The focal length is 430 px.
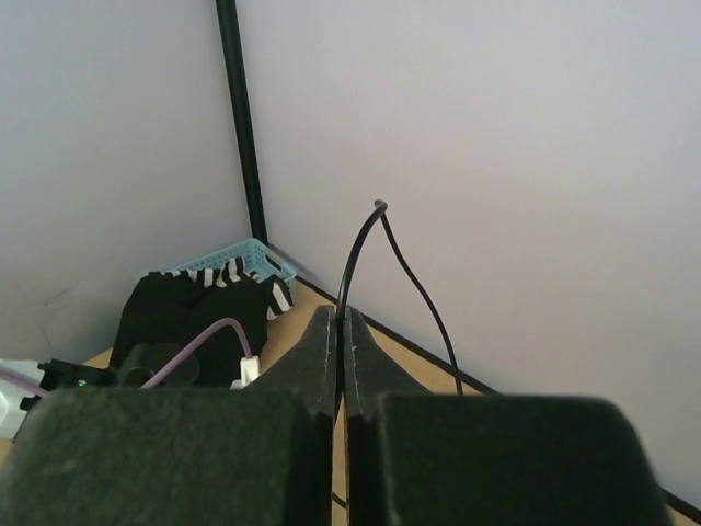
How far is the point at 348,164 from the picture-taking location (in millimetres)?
845

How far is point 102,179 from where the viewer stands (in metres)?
0.841

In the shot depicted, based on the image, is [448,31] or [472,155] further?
[472,155]

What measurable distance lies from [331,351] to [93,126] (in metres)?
0.891

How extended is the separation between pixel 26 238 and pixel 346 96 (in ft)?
2.096

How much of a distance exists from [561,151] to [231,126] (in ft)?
2.457

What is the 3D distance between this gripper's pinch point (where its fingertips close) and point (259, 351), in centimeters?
75.2

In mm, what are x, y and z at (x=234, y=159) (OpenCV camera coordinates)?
(-291, -261, 1058)

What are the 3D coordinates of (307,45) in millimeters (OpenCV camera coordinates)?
(-83, -402, 782)

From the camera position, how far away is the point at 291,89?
2.833 feet

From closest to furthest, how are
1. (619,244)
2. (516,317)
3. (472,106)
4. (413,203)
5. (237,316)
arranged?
(619,244), (472,106), (516,317), (413,203), (237,316)

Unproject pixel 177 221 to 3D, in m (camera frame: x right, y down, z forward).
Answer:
(-0.408, -0.102, 1.001)

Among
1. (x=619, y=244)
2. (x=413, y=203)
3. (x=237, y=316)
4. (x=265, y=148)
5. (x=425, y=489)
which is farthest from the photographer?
(x=265, y=148)

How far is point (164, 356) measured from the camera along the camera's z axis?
46.0 centimetres

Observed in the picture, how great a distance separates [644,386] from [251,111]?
0.927 metres

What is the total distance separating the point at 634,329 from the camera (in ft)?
1.927

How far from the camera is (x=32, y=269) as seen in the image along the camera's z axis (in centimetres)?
80.4

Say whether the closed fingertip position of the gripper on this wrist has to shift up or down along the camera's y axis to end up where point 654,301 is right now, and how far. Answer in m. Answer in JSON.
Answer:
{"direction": "down", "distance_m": 0.029}

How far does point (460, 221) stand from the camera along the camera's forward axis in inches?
28.13

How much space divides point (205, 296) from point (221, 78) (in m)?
0.486

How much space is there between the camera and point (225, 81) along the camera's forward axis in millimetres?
964

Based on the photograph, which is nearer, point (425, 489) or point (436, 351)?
point (425, 489)

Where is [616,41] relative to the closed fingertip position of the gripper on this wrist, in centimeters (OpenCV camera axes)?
(29.1, -26.1, 31.2)

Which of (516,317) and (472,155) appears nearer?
(472,155)

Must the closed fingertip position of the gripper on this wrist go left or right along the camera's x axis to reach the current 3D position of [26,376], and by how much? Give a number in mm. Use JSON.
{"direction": "left", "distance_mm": 323}

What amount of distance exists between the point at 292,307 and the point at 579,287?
624mm

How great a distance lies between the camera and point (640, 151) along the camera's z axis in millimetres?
489
